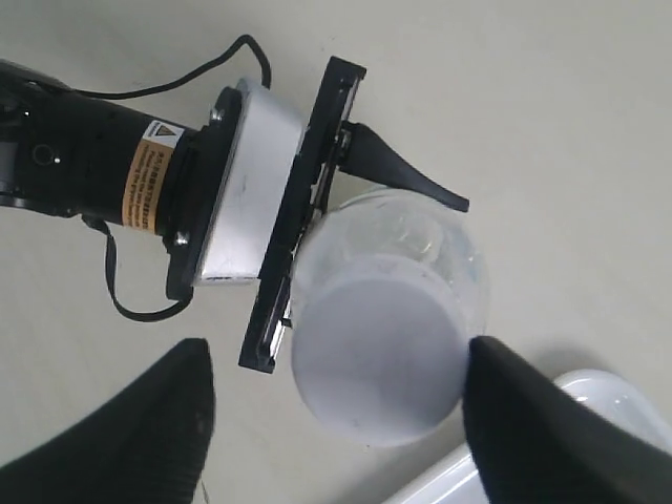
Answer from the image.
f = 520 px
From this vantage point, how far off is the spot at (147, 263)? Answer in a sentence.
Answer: The camera sees the spot at (147, 263) at a depth of 37.4cm.
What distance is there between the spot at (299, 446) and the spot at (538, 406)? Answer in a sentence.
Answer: The straight-line distance between the spot at (299, 446) and the spot at (538, 406) is 26.3cm.
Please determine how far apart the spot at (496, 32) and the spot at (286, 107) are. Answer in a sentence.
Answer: The 3D distance between the spot at (496, 32) and the spot at (286, 107) comes to 24.5cm.
